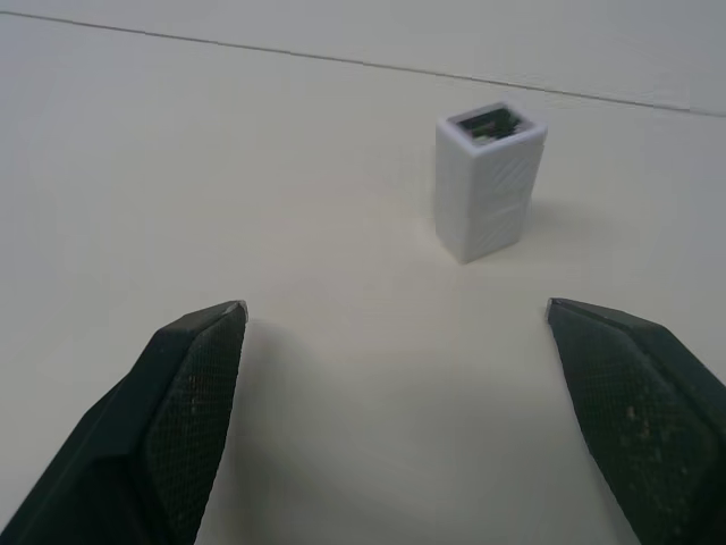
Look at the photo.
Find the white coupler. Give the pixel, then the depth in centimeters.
(488, 183), 9.6 centimeters
